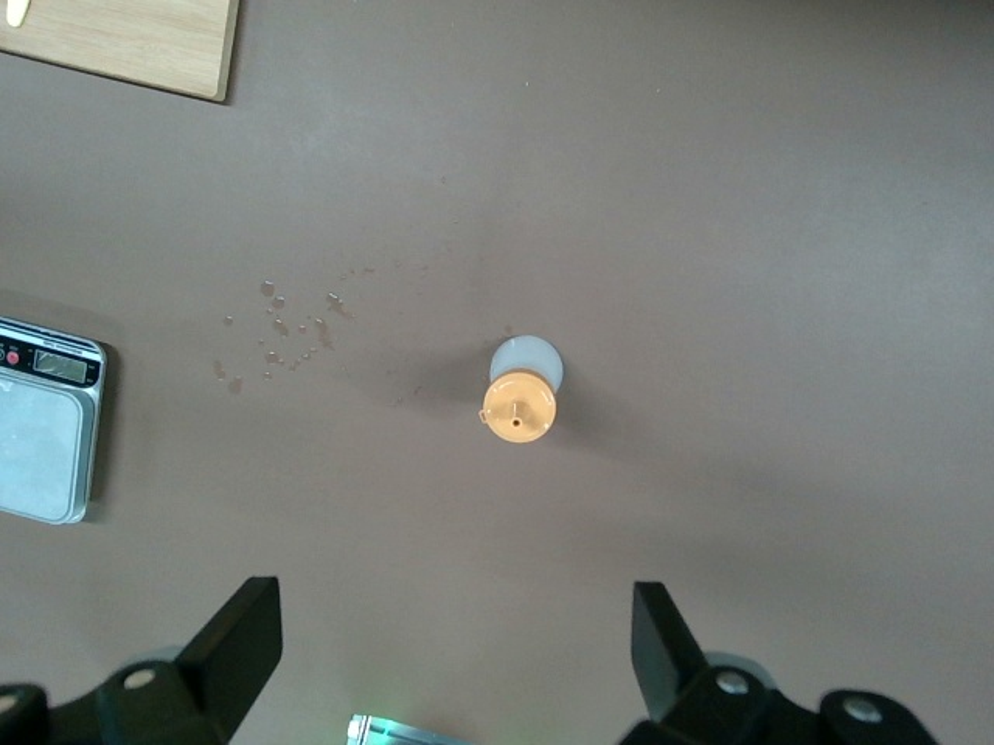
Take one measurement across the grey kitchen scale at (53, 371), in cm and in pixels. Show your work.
Actual size ≈ 20.1 cm
Edges: (52, 331), (52, 523)
Apparent size = 523 - 331 = 192 px
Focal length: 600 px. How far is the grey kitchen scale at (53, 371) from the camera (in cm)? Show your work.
Depth = focal length * actual size / apparent size = 600 * 20.1 / 192 = 62.8 cm
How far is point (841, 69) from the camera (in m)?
0.526
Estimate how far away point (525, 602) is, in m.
0.638
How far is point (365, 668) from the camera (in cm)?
66.7
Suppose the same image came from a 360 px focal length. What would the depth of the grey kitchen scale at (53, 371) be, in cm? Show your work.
Depth = focal length * actual size / apparent size = 360 * 20.1 / 192 = 37.7 cm
